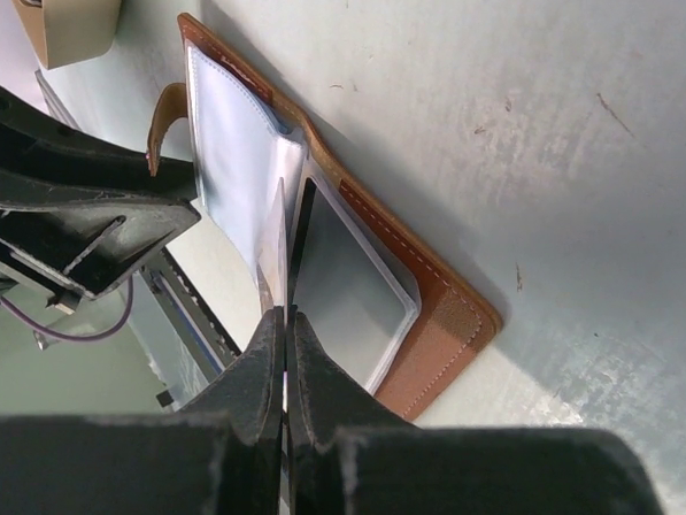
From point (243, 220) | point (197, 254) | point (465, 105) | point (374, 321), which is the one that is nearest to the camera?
point (465, 105)

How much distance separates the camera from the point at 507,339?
125 millimetres

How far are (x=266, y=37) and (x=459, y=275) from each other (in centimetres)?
9.7

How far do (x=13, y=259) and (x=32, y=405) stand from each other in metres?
1.078

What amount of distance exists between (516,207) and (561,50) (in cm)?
3.2

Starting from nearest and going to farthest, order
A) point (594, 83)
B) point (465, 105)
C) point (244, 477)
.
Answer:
point (244, 477) → point (594, 83) → point (465, 105)

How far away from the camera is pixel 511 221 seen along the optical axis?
11.0cm

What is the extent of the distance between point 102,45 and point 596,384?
0.298 metres

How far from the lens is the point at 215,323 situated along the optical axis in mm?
374

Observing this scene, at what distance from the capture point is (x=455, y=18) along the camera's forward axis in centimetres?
10.0

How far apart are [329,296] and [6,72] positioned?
742mm

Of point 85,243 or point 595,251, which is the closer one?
point 595,251

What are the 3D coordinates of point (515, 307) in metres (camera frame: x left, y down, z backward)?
(-0.039, 0.012, -0.119)

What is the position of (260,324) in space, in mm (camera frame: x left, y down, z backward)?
(21, 17, -126)

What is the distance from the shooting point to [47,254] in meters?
0.229

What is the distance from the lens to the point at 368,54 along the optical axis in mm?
124

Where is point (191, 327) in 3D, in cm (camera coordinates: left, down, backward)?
(14.2, 6.5, -44.8)

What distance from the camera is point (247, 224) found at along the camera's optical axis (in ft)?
0.692

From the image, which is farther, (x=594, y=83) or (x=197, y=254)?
(x=197, y=254)

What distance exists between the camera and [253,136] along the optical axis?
0.567 feet

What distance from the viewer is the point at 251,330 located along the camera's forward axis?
11.97 inches

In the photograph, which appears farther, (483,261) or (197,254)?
(197,254)

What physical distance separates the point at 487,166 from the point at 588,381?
50mm
